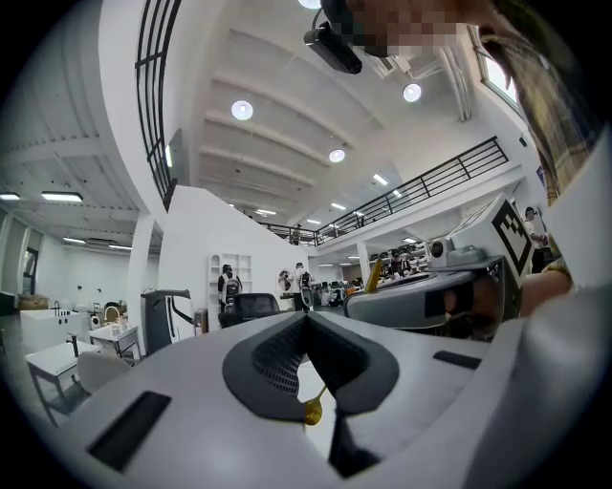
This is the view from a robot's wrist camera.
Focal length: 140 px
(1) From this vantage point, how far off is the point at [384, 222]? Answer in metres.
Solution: 3.90 metres.
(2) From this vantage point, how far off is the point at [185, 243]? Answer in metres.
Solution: 2.55 metres.
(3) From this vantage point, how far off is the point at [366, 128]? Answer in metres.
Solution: 3.94 metres.
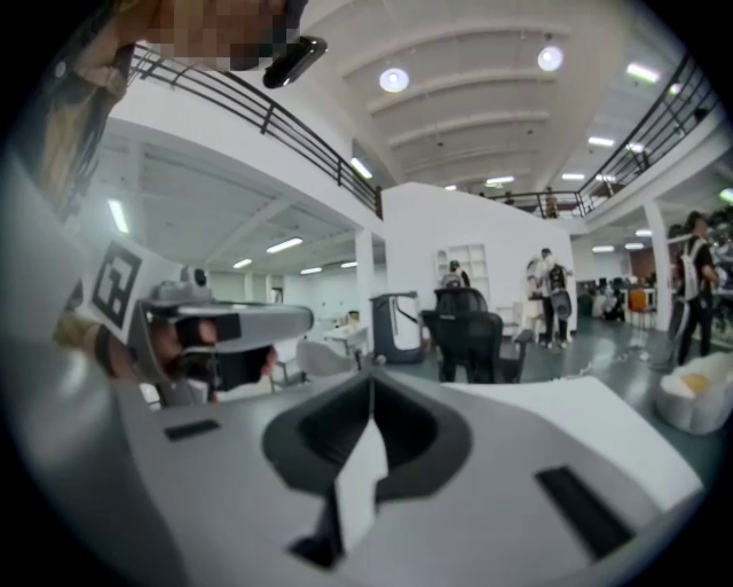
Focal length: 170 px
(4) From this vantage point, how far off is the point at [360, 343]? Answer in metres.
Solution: 2.82 metres.
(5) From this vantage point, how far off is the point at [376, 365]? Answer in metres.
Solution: 2.49 metres.
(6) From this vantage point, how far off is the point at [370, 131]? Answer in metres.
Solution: 3.64 metres.
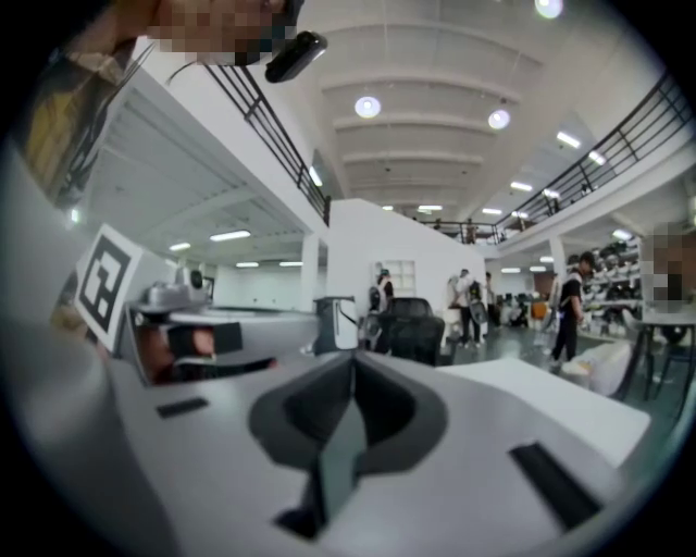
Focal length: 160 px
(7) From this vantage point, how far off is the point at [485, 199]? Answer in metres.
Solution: 4.44 metres.
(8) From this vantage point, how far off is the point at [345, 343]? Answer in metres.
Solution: 2.40 metres.
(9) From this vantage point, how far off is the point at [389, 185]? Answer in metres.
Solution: 6.13 metres.
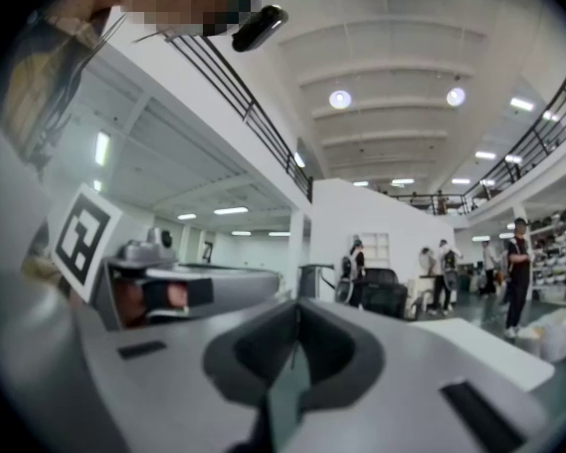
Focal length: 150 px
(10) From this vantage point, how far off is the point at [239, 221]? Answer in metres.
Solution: 5.68 metres.
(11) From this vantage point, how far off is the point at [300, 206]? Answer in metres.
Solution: 3.55 metres.
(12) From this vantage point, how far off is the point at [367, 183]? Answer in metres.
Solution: 6.56 metres.
